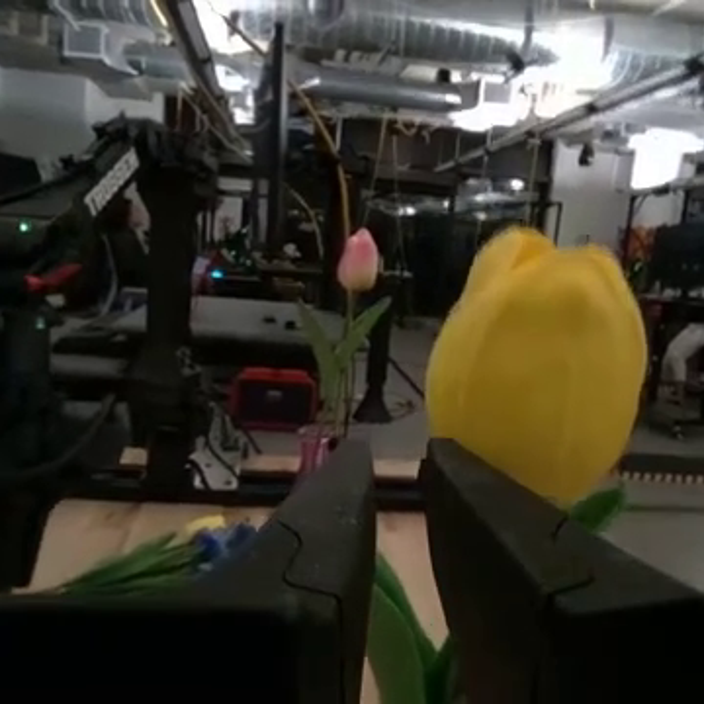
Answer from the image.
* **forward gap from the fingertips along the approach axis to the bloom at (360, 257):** 40.3 cm
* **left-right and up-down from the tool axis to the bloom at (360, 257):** 0.3 cm to the right / 4.9 cm down
